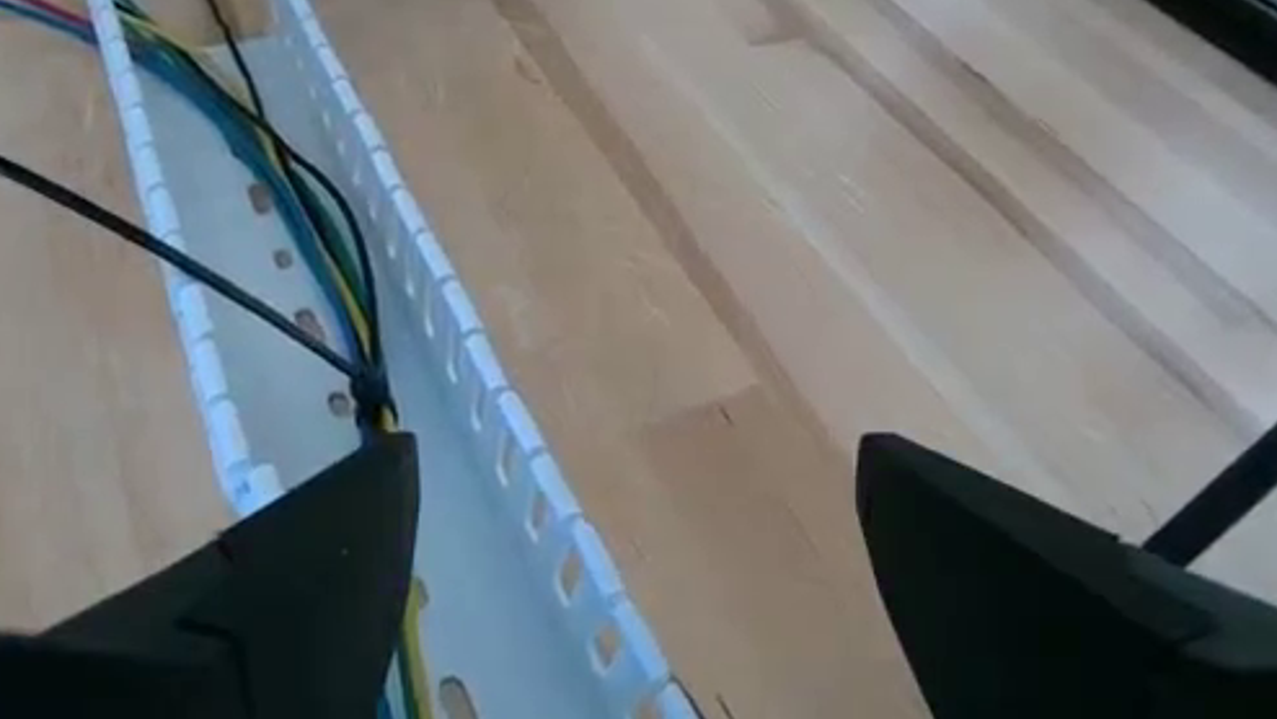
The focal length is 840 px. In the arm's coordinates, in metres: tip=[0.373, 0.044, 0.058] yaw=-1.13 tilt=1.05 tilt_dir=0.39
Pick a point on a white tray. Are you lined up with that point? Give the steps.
White tray: pixel (536, 632)
Where the gripper would land if it went straight down: (605, 659)
Offset right in the picture ≈ -0.014 m
Offset up in the picture ≈ 0.006 m
Picture right, in the arm's axes = (cos(yaw), sin(yaw)) = (cos(-1.13), sin(-1.13)) = (0.427, -0.904)
Picture up, in the arm's axes = (-sin(yaw), cos(yaw)) = (0.904, 0.427)
Move = offset right · picture right + offset up · picture up = -0.014 · (0.427, -0.904) + 0.006 · (0.904, 0.427) = (-0.001, 0.015) m
New position = tip + move = (0.373, 0.044) + (-0.001, 0.015) = (0.372, 0.059) m
Length of the move = √((-0.001)² + 0.015²) = 0.015 m
Lined up (within 0.02 m)? 0.015 < 0.02, so yes
